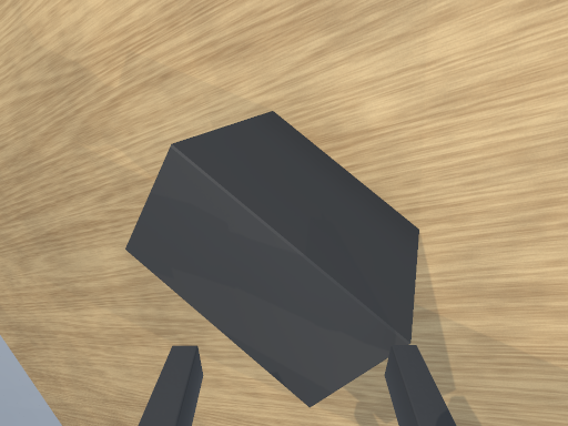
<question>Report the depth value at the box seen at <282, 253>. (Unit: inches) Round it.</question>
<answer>5 inches</answer>
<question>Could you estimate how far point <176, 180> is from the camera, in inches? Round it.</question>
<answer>5 inches</answer>
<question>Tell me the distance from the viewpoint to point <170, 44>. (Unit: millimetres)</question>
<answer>221 millimetres</answer>
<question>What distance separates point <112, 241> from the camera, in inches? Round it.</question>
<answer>13 inches</answer>
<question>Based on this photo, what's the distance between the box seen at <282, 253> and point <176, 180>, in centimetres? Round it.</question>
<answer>5 centimetres</answer>
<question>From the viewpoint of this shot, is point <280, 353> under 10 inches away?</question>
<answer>Yes</answer>
